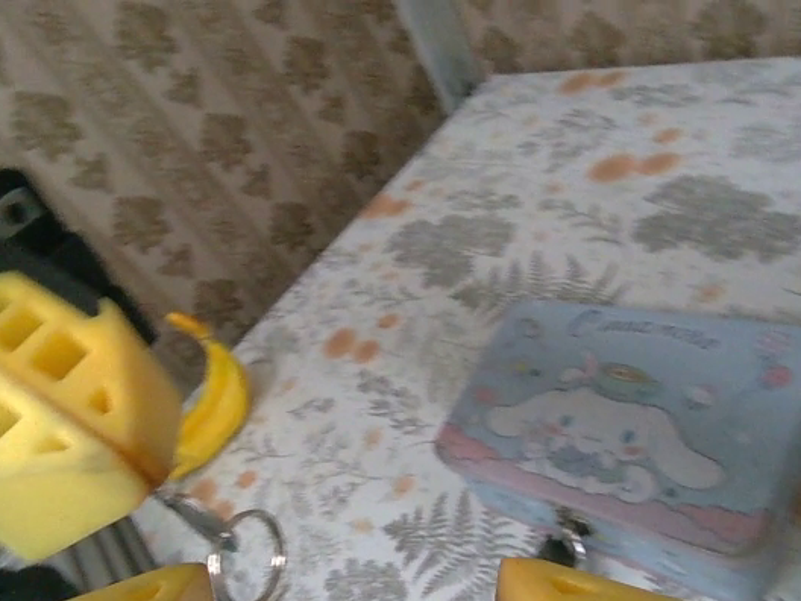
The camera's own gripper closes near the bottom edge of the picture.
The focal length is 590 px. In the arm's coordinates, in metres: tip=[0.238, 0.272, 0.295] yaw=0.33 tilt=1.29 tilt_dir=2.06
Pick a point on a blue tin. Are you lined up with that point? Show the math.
Blue tin: pixel (647, 433)
Going straight down, the gripper lands: below the picture
Gap right in the picture ≈ 0.060 m
Gap up in the picture ≈ 0.148 m
Picture right, in the arm's axes = (cos(yaw), sin(yaw)) = (cos(0.33), sin(0.33)) = (0.946, 0.324)
Picture up, in the arm's axes = (-sin(yaw), cos(yaw)) = (-0.324, 0.946)
Move = gap right · picture right + gap up · picture up = 0.060 · (0.946, 0.324) + 0.148 · (-0.324, 0.946) = (0.009, 0.159) m
Goal = tip + move = (0.238, 0.272) + (0.009, 0.159) = (0.247, 0.431) m
Distance to move = √(0.009² + 0.159²) = 0.159 m
Lined up (within 0.02 m)? 0.159 ≥ 0.02, so no
